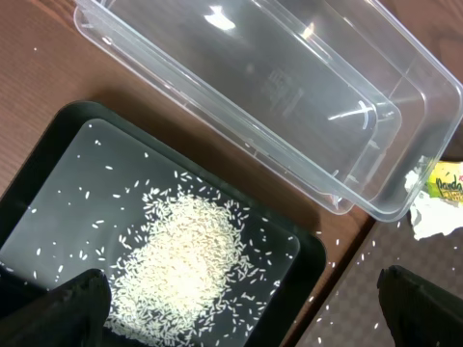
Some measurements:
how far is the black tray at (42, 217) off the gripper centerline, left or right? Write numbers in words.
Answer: Left by seventeen centimetres
